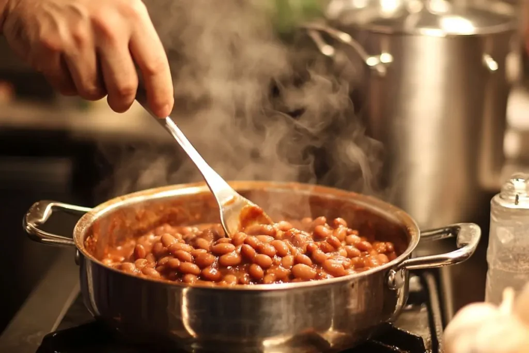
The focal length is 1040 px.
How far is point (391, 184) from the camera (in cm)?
91.8
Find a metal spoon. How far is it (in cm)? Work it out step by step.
Pixel: (216, 184)
Edge pixels: (138, 87), (249, 224)
Apparent size = √((249 - 138)² + (224 - 87)²) = 176 px
True size ≈ 13.1 cm
Depth = focal length · true size / apparent size = 1040 · 13.1 / 176 = 77.4 cm
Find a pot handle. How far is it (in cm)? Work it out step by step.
Pixel: (453, 257)
Edge pixels: (397, 270), (480, 229)
Apparent size = √((480 - 397)² + (270 - 229)²) = 93 px
True size ≈ 6.1 cm
Depth = focal length · true size / apparent size = 1040 · 6.1 / 93 = 68.2 cm
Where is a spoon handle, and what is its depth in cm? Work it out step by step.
Pixel: (191, 153)
Edge pixels: (138, 86), (229, 199)
Apparent size = √((229 - 138)² + (199 - 86)²) = 145 px
True size ≈ 10.7 cm
Depth = focal length · true size / apparent size = 1040 · 10.7 / 145 = 76.7 cm
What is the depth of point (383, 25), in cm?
90.1
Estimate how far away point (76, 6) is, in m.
0.709
